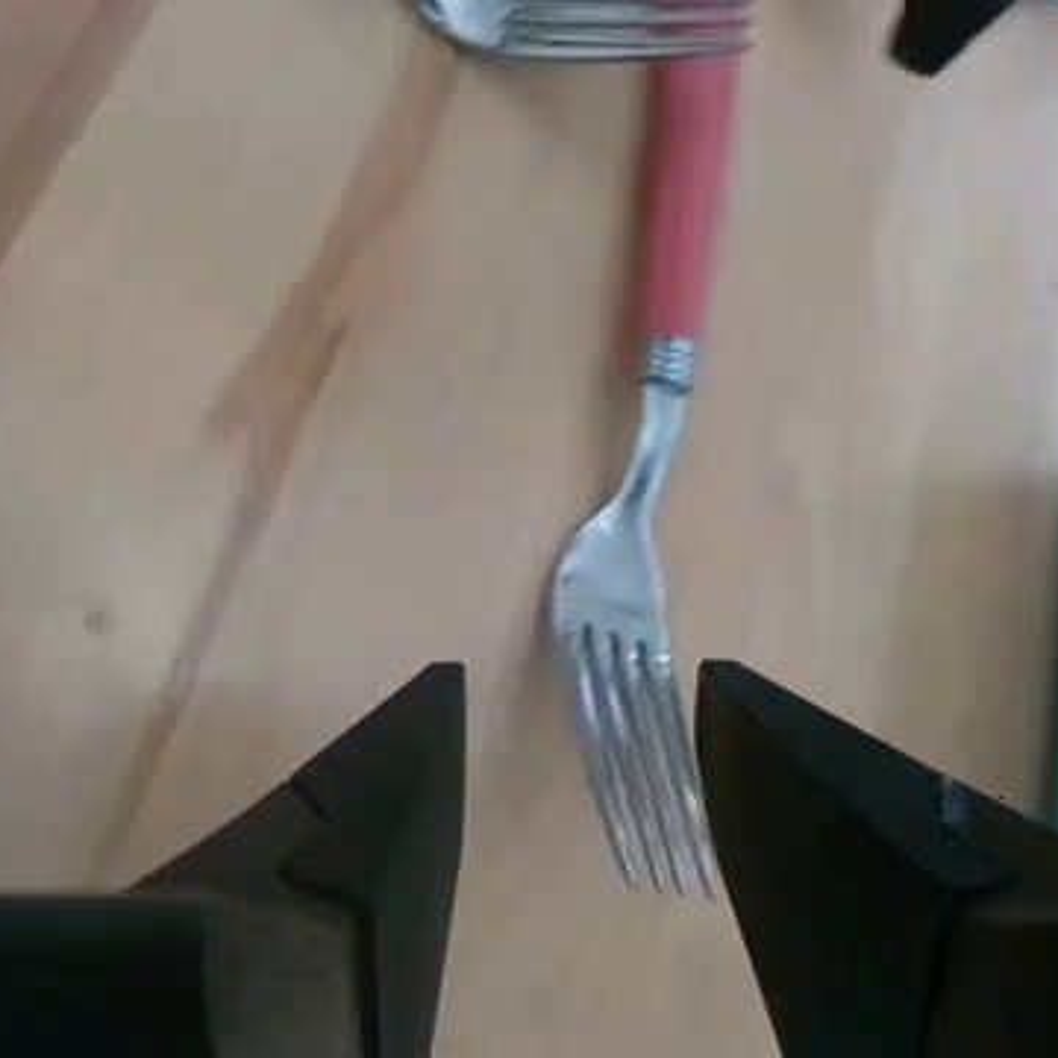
**how wide the red handle at (695, 83) is?**
0.6 inches

**Tell me how far into the scene the fork at (609, 615) sits, measured from the camera.
(A) 6.6 inches (B) 3.9 inches**
A

**Range to the red handle at (695, 83)?
(A) 2.6 inches (B) 7.8 inches (C) 4.5 inches (D) 13.4 inches**
B

